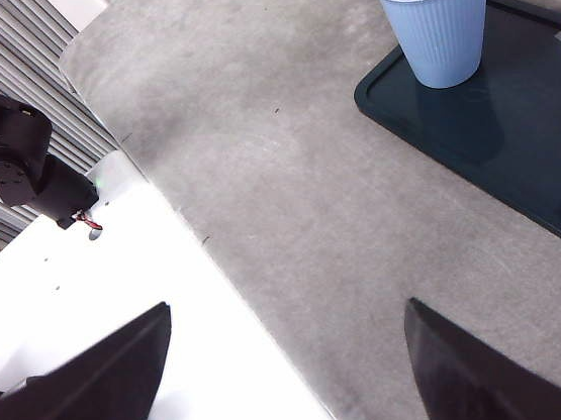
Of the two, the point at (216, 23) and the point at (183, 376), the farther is the point at (216, 23).
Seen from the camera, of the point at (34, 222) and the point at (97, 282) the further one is the point at (34, 222).
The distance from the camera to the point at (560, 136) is 13.1 inches.
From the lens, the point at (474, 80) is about 15.3 inches away.
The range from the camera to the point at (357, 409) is 12.2 inches.
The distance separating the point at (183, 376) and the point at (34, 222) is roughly 12.8 inches.
